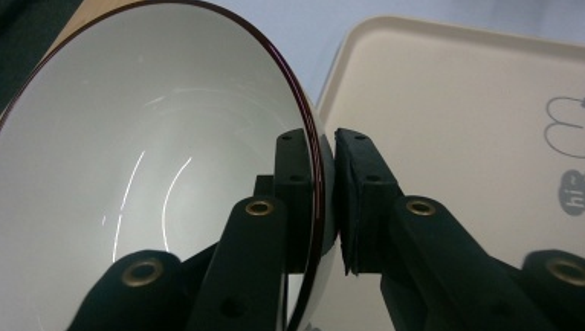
the rabbit drawing seen at (584,131) distance from viewpoint - 23 centimetres
more remote of the tray seen at (463,102) and the white bowl seen at (127,177) - the tray
closer to viewer pixel (330,200) vs pixel (462,122) - pixel (330,200)
